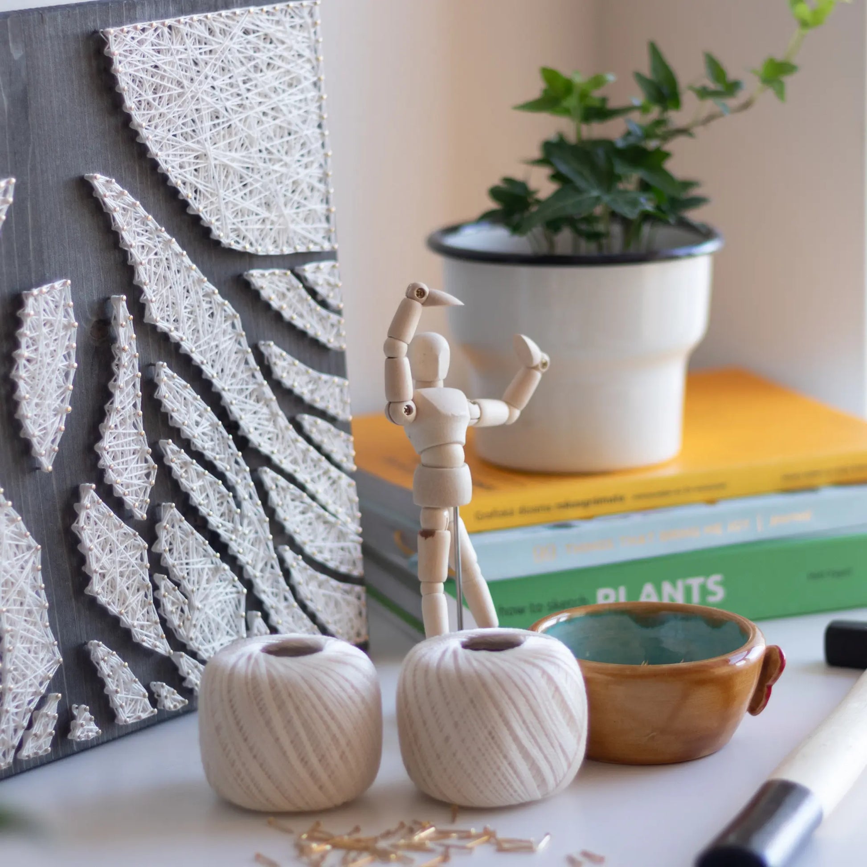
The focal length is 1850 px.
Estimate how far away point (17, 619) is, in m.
0.778
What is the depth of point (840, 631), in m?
0.879
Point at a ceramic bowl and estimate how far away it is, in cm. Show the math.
Location: (666, 676)
Endpoints: (530, 627), (770, 689)
Size in the image = √((770 − 530)² + (689 − 627)²) = 248 px
Real size ≈ 10.4 cm
Distance from the camera = focal length × real size / size in the image = 1850 × 10.4 / 248 = 77.6 cm
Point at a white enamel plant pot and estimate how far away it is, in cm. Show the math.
Location: (584, 343)
Endpoints: (428, 242), (683, 393)
Size in the image = √((683 − 428)² + (393 − 242)²) = 296 px
Real size ≈ 15.3 cm
Distance from the camera = focal length × real size / size in the image = 1850 × 15.3 / 296 = 95.6 cm
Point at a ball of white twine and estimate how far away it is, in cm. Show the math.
Location: (491, 717)
Endpoints: (397, 715), (586, 719)
Size in the image = √((586 − 397)² + (719 − 715)²) = 189 px
Real size ≈ 7.5 cm
Distance from the camera = focal length × real size / size in the image = 1850 × 7.5 / 189 = 73.4 cm
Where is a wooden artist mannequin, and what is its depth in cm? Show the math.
Location: (447, 444)
Endpoints: (436, 290), (447, 631)
Size in the image = √((447 − 436)² + (631 − 290)²) = 341 px
Real size ≈ 14.7 cm
Distance from the camera = focal length × real size / size in the image = 1850 × 14.7 / 341 = 79.8 cm
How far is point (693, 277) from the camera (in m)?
0.955
